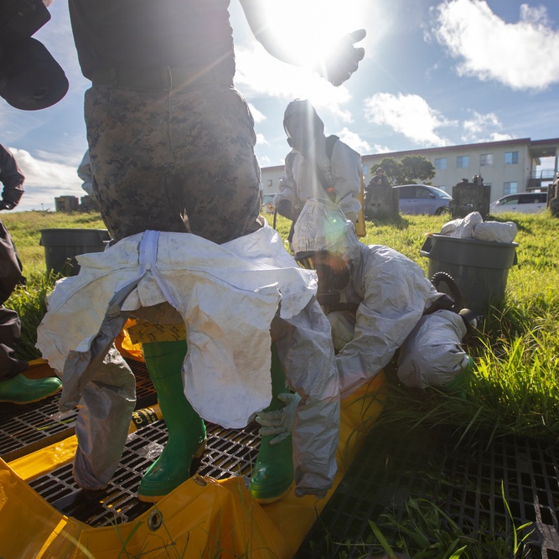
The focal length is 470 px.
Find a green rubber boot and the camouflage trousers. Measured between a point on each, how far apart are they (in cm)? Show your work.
Green rubber boot: pixel (173, 420), depth ≈ 123.1 cm
Camouflage trousers: pixel (173, 161), depth ≈ 107.8 cm
Gap across the image ≈ 63.8 cm
Depth gap = 123.1 − 107.8 = 15.3 cm
Straight-line distance = √(gap across the image² + depth gap²) = √(63.8² + 15.3²) = 65.6 cm
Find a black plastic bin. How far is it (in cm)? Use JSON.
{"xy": [473, 267], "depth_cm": 248.7}
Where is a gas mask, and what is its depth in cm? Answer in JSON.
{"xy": [327, 274], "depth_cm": 196.5}
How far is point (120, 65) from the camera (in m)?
1.072
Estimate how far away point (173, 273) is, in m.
0.947
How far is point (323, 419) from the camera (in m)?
1.050
